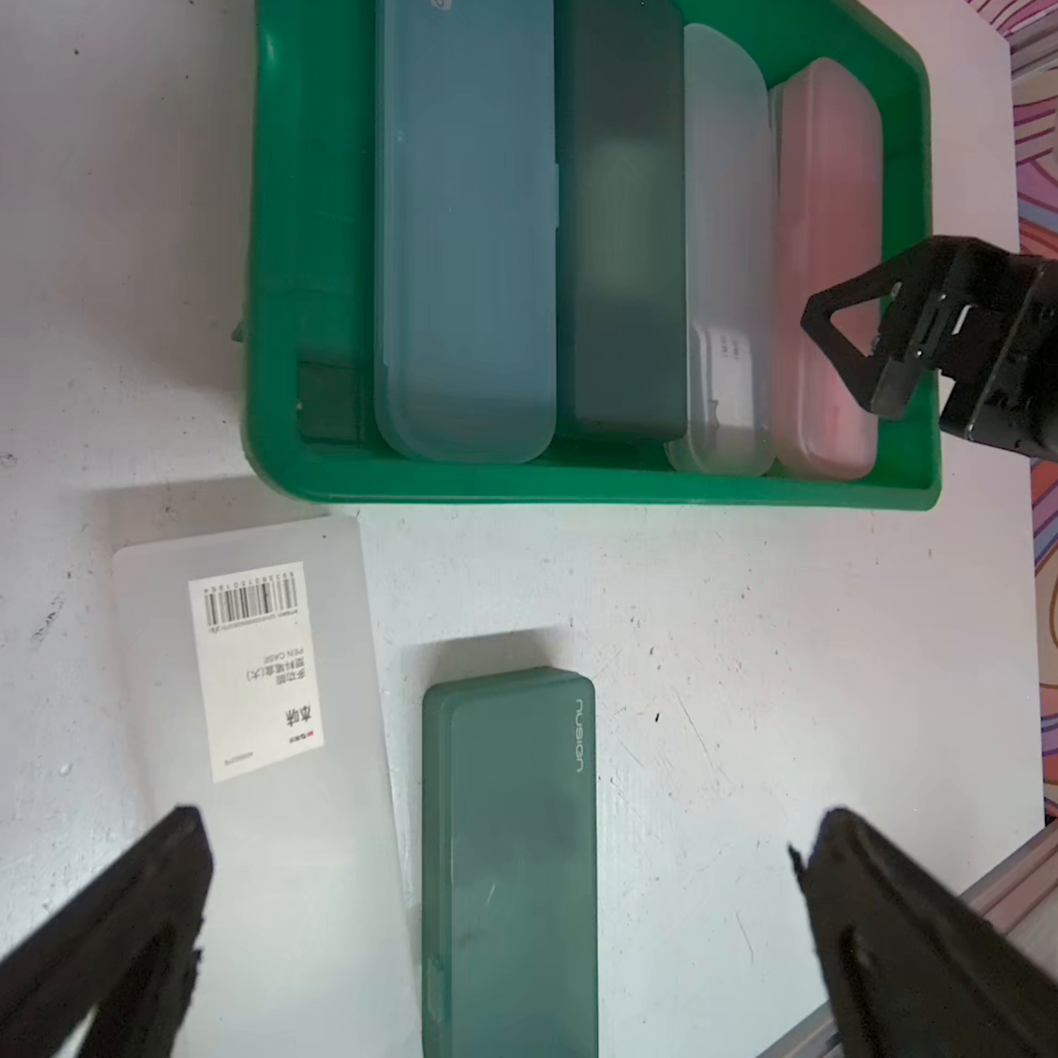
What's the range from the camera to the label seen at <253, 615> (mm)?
Depth: 185mm.
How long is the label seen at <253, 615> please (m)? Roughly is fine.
I'd put the label seen at <253, 615> at 0.05m.
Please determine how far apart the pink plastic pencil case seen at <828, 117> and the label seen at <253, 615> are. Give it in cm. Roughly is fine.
I'd say 37cm.
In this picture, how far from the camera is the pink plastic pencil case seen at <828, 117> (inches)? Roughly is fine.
Roughly 13in from the viewpoint.
